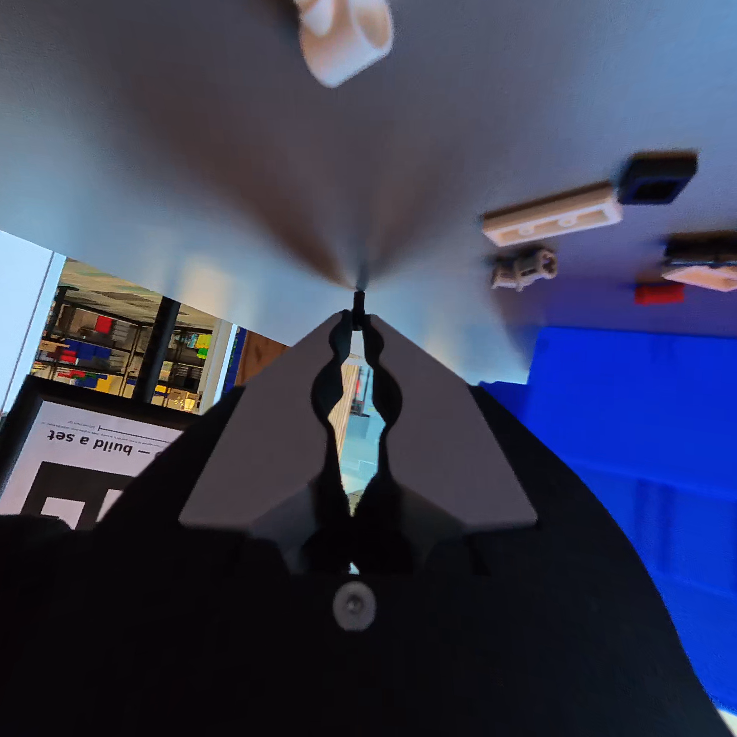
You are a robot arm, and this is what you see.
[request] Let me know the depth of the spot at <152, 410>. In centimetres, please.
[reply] 46.6 cm
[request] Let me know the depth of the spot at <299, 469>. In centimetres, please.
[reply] 7.4 cm
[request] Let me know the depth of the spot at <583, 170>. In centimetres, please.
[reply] 6.1 cm
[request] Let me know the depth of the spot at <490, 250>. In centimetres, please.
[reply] 9.5 cm
